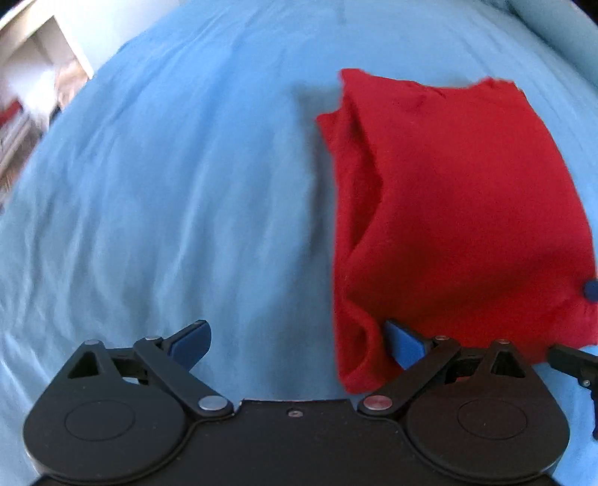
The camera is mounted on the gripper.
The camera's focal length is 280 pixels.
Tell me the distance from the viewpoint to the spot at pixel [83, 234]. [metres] It's 0.199 m away.
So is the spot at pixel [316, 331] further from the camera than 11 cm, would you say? Yes.
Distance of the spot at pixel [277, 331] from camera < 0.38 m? Yes.
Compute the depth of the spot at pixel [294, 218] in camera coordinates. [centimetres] Looks like 18.7 cm.
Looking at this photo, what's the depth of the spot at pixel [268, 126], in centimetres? It's about 22.8 cm away.
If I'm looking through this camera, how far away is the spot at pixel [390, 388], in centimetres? I'd estimate 6.7 cm.
